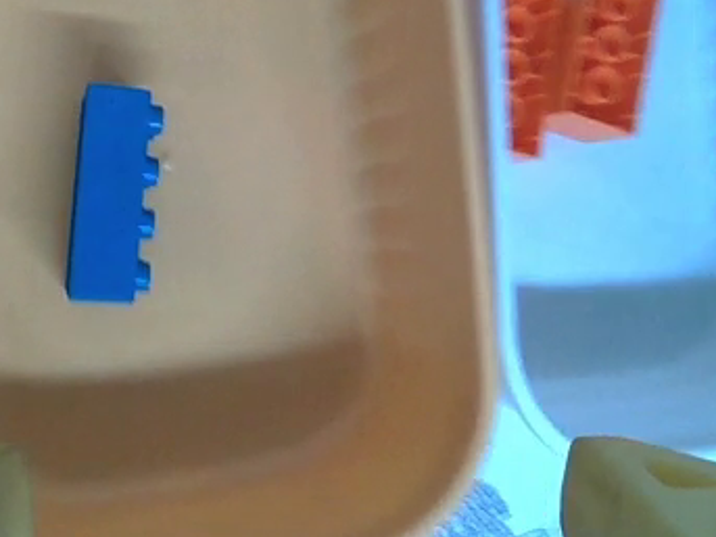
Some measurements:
Tell me the distance between the surface at (x=15, y=86) and the surface at (x=349, y=352). (in centimetres)
14.7 centimeters
I'd like to know the distance between the surface at (x=573, y=349) and the surface at (x=293, y=232). (in centimetres)
12.6 centimeters
Length of the straight line joining the surface at (x=418, y=515) and the surface at (x=637, y=324)? (in centimetres)
14.9 centimeters
Is the surface at (x=278, y=320) less than 52 centimeters out from the lens?
yes
Measured from the camera, is the surface at (x=637, y=324) farther than the surface at (x=15, y=86)?
yes
How far away from the viewer does the surface at (x=293, y=232) sit? (in centimetres)
28.7 centimeters
camera distance: the surface at (x=418, y=515) less than the surface at (x=349, y=352)?
yes
